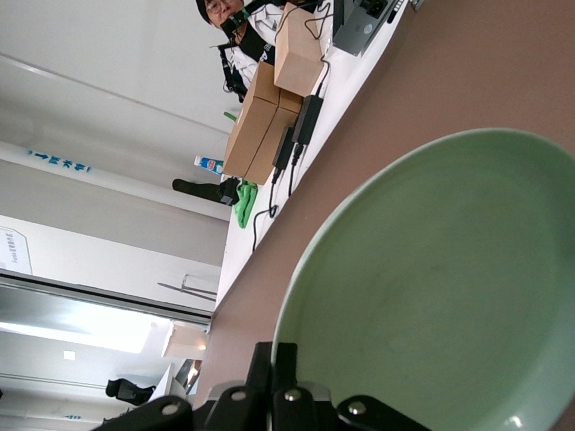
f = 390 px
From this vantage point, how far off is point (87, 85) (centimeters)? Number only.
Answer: 279.6
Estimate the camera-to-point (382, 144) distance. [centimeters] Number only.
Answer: 49.9
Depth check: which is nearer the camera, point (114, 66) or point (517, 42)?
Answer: point (517, 42)
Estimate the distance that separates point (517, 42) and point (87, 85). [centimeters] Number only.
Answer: 306.2
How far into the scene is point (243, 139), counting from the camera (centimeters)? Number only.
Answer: 103.2
